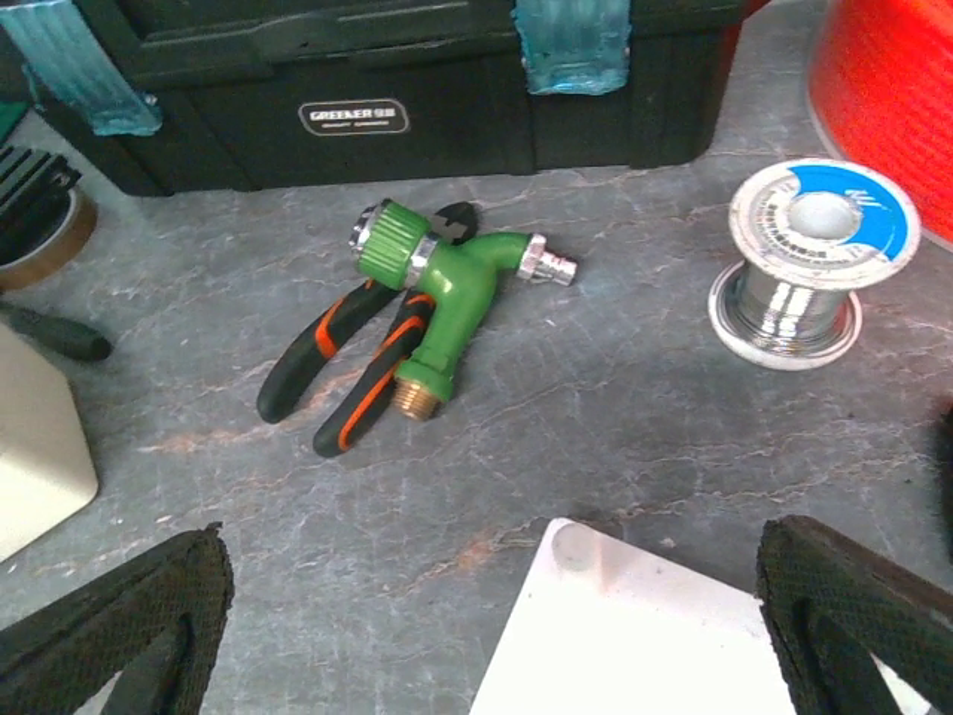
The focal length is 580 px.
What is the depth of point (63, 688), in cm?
6.1
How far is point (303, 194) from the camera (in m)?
0.370
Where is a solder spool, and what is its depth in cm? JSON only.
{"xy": [825, 230], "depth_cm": 21.4}
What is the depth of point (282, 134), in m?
0.323
